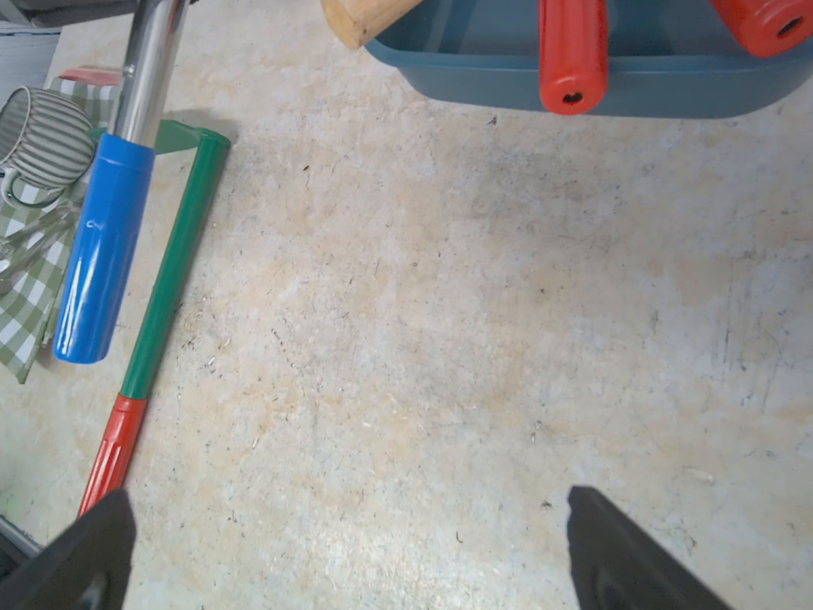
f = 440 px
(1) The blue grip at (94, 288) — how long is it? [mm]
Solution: close to 100 millimeters
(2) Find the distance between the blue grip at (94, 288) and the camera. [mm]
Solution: Close to 206 millimeters.
